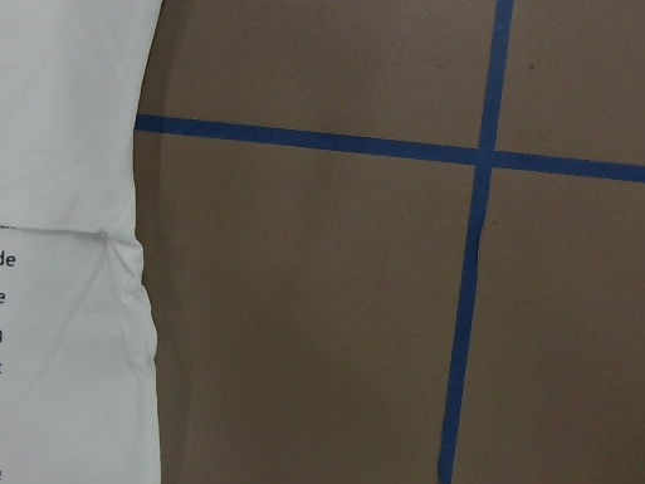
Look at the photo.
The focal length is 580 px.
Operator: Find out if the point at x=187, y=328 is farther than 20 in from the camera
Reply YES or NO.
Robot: NO
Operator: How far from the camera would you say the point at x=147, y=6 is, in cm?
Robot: Around 33.5 cm
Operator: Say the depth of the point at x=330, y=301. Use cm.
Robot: Around 35.6 cm
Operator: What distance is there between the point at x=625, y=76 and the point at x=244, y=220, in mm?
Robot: Around 244 mm
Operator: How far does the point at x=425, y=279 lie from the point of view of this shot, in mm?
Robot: Around 357 mm
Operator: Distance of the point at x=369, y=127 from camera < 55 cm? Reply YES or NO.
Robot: YES
